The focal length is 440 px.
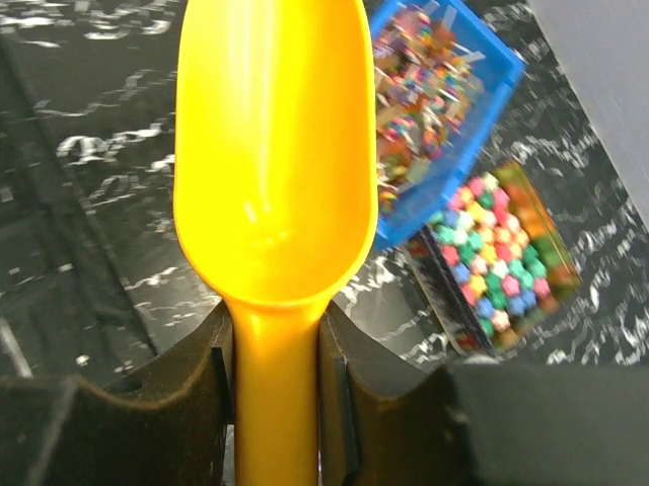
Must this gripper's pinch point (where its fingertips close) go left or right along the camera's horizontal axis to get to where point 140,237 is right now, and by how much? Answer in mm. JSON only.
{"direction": "left", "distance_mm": 149}

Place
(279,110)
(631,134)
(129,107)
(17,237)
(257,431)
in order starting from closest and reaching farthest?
(257,431)
(279,110)
(17,237)
(129,107)
(631,134)

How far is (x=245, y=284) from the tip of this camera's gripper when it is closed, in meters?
0.032

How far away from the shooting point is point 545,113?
26.05 inches

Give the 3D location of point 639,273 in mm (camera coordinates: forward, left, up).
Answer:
(676, -454, -45)

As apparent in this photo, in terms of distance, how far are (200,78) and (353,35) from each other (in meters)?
0.044

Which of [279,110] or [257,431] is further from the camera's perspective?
[279,110]

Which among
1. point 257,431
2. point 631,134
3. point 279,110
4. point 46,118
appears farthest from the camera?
point 631,134

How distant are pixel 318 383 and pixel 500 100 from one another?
0.419 meters

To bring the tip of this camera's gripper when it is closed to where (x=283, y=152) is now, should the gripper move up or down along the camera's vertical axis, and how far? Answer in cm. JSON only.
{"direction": "up", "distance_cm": 4.9}

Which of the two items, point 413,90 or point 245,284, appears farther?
point 413,90

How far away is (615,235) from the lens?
26.43 inches

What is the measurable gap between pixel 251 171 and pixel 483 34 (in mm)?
421

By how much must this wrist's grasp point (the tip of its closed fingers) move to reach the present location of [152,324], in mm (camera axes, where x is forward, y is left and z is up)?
(219, 133, -50)

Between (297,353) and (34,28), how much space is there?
429 mm

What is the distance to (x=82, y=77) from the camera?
38.6 centimetres

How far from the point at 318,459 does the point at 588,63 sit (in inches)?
29.70

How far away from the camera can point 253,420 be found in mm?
114

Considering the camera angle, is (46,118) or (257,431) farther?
(46,118)

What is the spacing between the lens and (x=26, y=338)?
1.066 feet

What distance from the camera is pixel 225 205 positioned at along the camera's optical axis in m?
0.130

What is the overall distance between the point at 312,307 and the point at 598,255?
65.4cm

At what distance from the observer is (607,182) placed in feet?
2.271

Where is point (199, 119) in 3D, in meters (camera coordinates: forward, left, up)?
(0.121, 0.035, 0.034)

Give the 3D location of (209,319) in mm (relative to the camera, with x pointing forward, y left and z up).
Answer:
(116, 31, -21)

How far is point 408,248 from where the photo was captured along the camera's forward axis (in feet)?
1.603

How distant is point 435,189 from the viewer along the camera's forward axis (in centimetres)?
41.5
